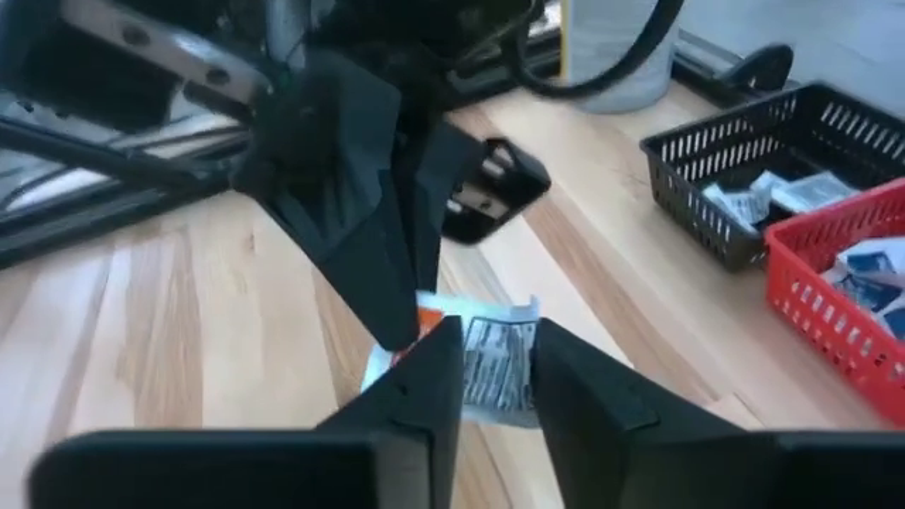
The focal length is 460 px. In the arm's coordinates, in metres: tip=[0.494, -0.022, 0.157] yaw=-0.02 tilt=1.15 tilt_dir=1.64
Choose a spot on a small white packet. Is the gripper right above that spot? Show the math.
Small white packet: pixel (495, 354)
Where the gripper would land: (499, 334)
Error right in the image ≈ -0.002 m
Error up in the image ≈ -0.006 m
Image right, in the arm's axes = (cos(yaw), sin(yaw)) = (cos(-0.02), sin(-0.02)) = (1.000, -0.020)
Image up, in the arm's axes = (-sin(yaw), cos(yaw)) = (0.020, 1.000)
Move = error right × image right + error up × image up = -0.002 × (1.000, -0.020) + (-0.006) × (0.020, 1.000) = (-0.002, -0.006) m
New position = tip + move = (0.494, -0.022) + (-0.002, -0.006) = (0.492, -0.028) m
Distance to move = √((-0.002)² + (-0.006)²) = 0.006 m
Lined up (within 0.02 m)? 0.006 < 0.02, so yes
